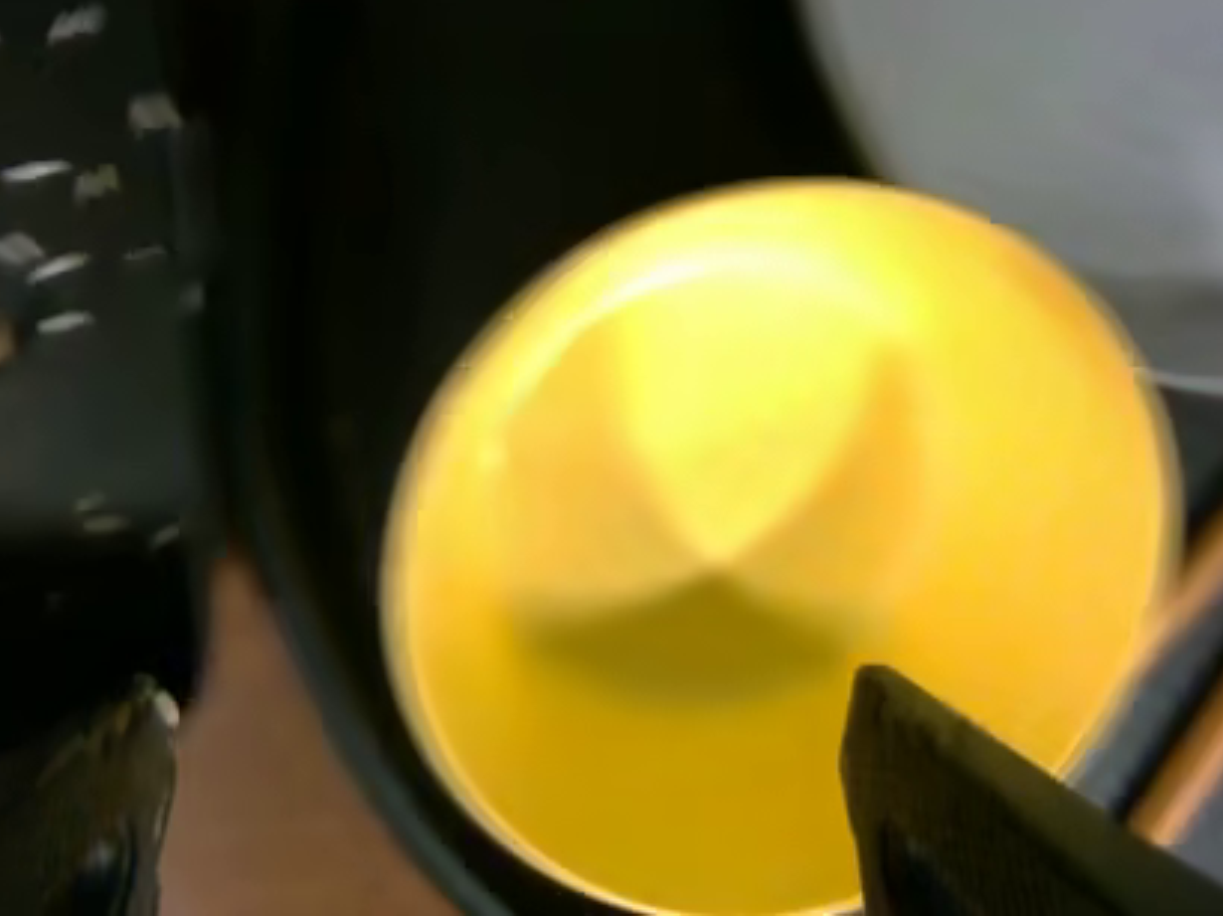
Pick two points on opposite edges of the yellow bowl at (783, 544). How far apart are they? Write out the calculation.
Actual size ≈ 12.1 cm
Edges: (430, 765), (1108, 319)
Apparent size = sqrt((1108 - 430)^2 + (765 - 319)^2) = 812 px
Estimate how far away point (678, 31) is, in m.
0.17
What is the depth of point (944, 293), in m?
0.16
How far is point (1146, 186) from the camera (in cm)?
18.3
